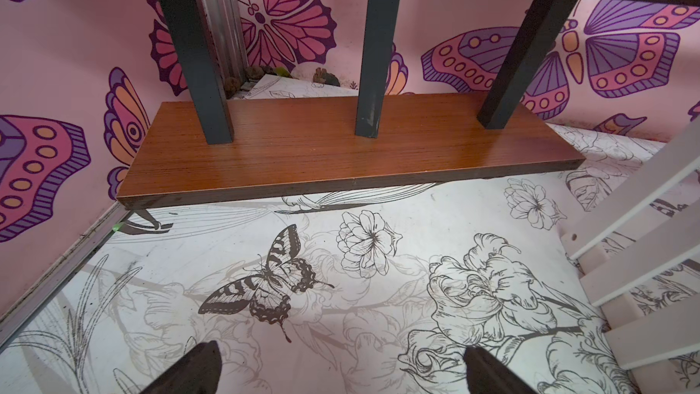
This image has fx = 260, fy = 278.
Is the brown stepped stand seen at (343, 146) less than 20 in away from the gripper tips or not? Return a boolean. True
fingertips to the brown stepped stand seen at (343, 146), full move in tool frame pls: 0.1 in right; 0.9 in up; 8.3 in forward
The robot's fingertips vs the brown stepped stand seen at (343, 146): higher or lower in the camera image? Lower
